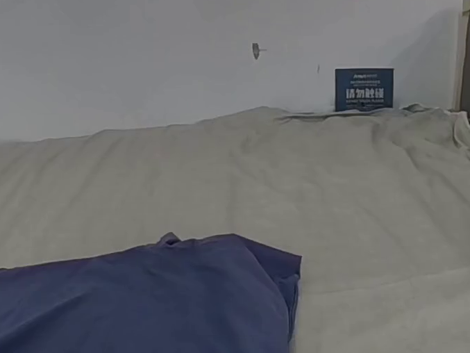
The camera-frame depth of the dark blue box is 43.0 inches.
